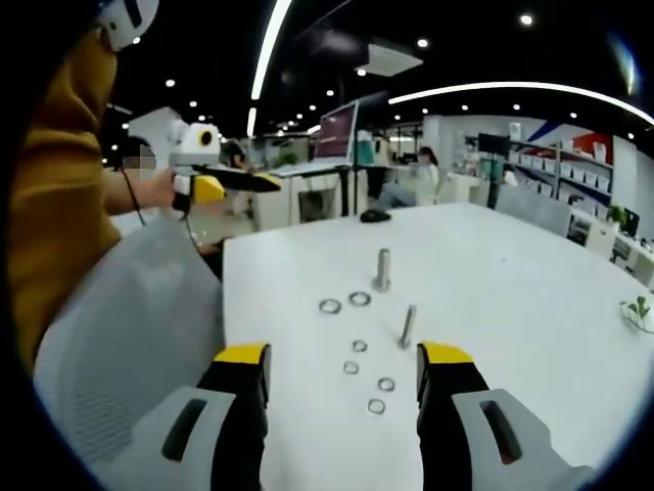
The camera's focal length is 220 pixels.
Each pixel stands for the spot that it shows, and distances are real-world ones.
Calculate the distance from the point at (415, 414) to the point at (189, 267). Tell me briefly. Approximately 37.1 centimetres.
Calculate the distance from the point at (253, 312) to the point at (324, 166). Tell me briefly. Approximately 58.7 centimetres.
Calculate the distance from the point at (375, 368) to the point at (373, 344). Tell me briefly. Approximately 3.7 centimetres.
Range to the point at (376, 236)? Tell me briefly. Roughly 56.7 centimetres from the viewpoint.
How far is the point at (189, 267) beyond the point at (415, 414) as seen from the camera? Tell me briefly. Looks like 14.8 centimetres.
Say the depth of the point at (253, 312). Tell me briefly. Its depth is about 30.1 centimetres.
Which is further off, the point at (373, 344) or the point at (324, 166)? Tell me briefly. The point at (324, 166) is further away.
